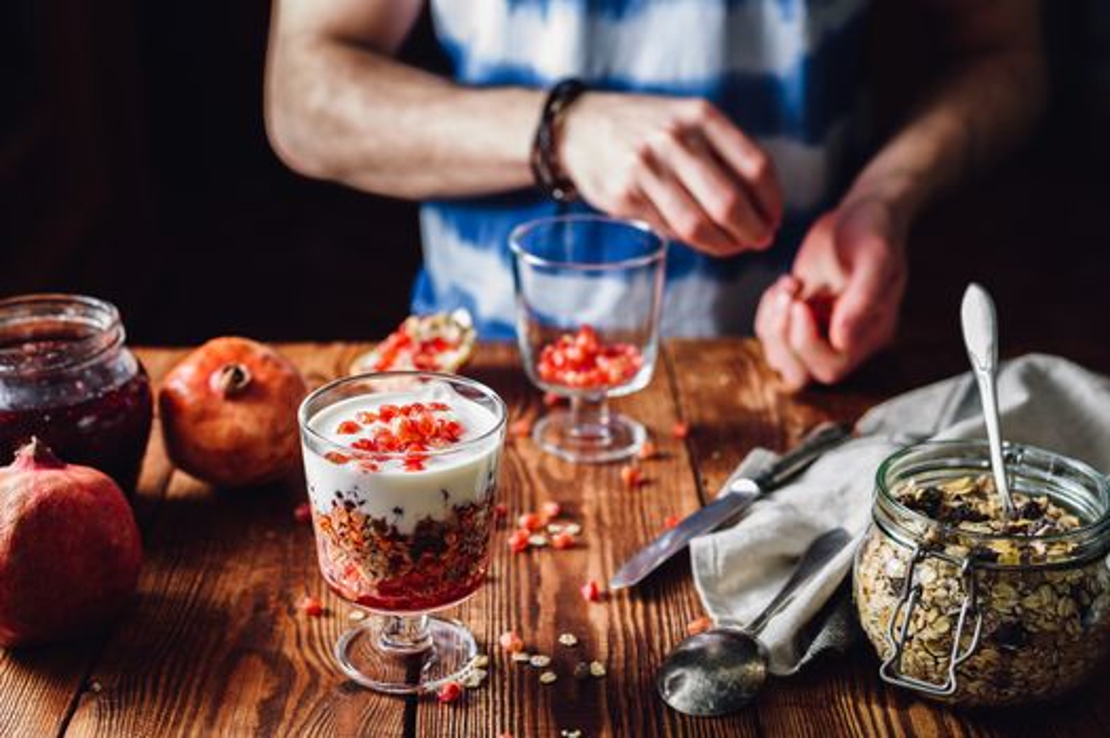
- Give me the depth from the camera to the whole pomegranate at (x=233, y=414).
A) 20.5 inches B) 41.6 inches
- B
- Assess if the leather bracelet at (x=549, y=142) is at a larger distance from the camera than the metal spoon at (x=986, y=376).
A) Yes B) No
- A
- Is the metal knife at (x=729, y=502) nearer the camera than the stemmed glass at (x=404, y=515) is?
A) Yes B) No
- B
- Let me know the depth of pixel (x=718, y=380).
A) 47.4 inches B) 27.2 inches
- A
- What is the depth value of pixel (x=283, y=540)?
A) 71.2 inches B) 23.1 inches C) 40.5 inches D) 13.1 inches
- C
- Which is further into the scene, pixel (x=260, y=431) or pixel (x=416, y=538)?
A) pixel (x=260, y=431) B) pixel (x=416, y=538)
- A
